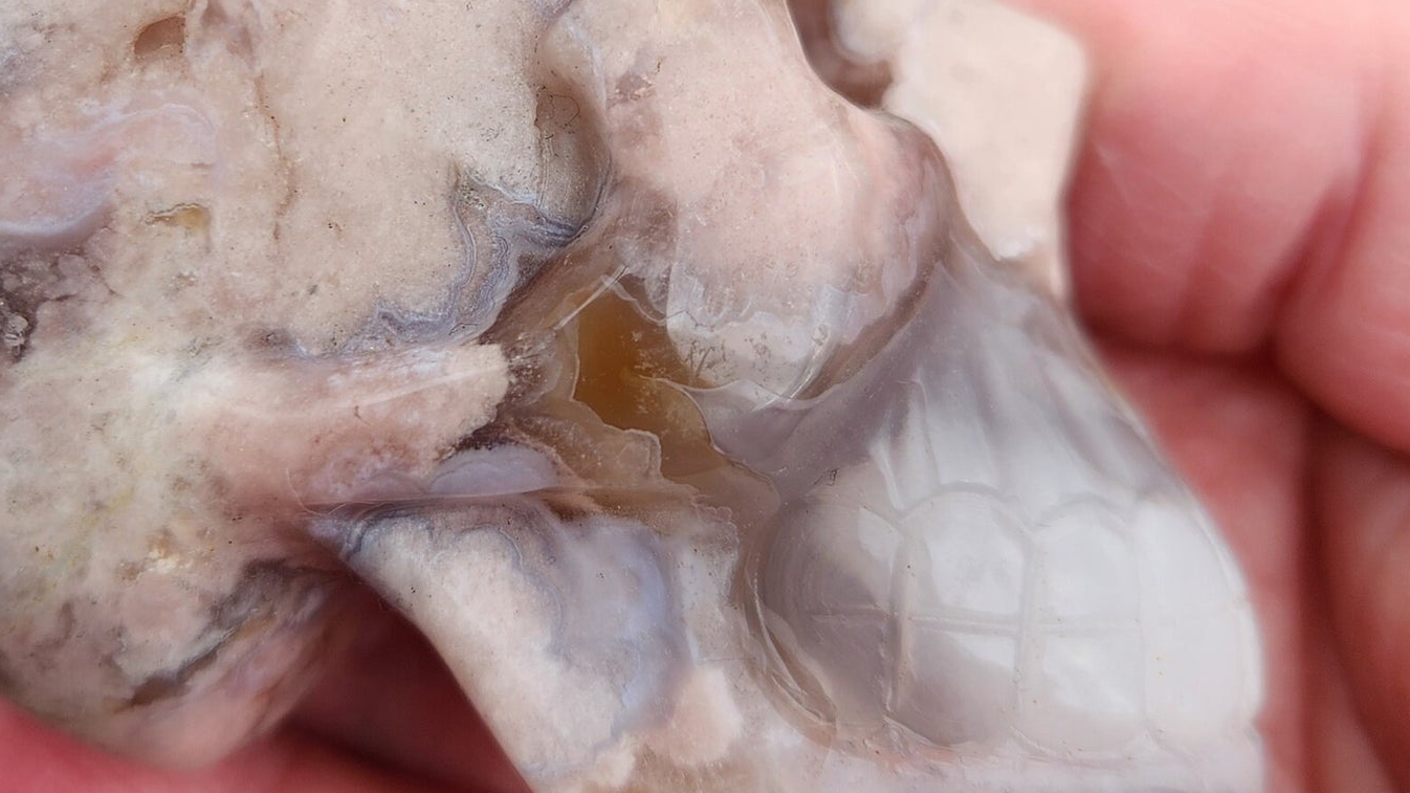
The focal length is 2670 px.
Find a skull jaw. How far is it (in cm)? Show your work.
Position in the image: (872, 632)
Edge pixels: (406, 615), (1254, 623)
Size in pixels = √((1254 - 406)² + (623 - 615)²) = 848 px
Actual size ≈ 3.7 cm
Distance = focal length × actual size / size in pixels = 2670 × 3.7 / 848 = 11.6 cm
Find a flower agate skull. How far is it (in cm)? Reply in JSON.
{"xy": [490, 248], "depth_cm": 11.3}
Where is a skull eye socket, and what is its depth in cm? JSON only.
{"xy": [819, 6], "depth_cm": 12.2}
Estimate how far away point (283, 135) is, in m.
0.112
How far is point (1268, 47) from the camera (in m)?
0.131
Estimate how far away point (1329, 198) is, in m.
0.132
